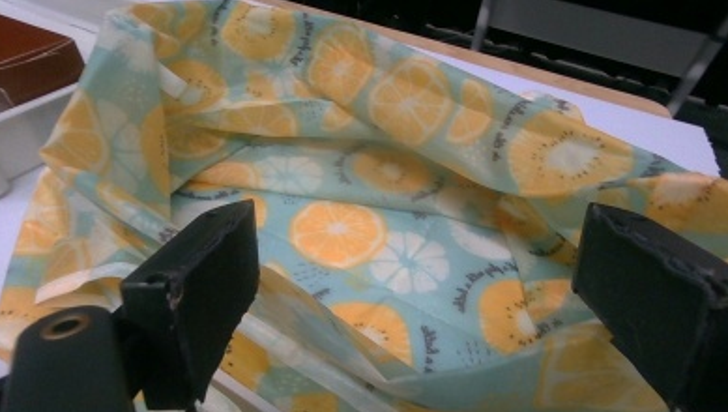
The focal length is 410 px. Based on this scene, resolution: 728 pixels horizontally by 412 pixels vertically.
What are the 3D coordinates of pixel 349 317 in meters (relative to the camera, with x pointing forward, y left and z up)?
(0.186, 0.007, -0.051)

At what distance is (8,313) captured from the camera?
0.164 meters

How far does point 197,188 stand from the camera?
0.239 m

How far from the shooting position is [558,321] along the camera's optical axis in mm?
182

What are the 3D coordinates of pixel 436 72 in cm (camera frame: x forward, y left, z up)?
(20.5, -3.7, 6.8)

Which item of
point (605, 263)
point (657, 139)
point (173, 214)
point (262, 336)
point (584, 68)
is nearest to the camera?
point (605, 263)

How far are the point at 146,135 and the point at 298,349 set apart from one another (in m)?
0.118

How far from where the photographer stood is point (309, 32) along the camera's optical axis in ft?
0.820

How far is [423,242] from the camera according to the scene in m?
0.222

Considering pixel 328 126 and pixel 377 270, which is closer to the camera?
pixel 377 270

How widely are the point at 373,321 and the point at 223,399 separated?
7.0cm

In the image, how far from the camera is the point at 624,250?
0.077m

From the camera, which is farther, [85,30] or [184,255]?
[85,30]

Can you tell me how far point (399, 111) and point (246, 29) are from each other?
0.375 feet

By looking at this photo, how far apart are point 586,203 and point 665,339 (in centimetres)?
10.0

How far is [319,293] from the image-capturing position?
0.194m

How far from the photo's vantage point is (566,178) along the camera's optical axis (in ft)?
0.542

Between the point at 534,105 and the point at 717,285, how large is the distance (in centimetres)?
13.4

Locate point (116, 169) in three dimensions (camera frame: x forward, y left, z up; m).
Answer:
(0.167, 0.100, 0.015)

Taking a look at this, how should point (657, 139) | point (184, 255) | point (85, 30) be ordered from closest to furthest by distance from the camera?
1. point (184, 255)
2. point (657, 139)
3. point (85, 30)

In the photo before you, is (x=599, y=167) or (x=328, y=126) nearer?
(x=599, y=167)

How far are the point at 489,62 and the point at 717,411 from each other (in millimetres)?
415

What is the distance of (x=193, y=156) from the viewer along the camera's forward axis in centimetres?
24.5
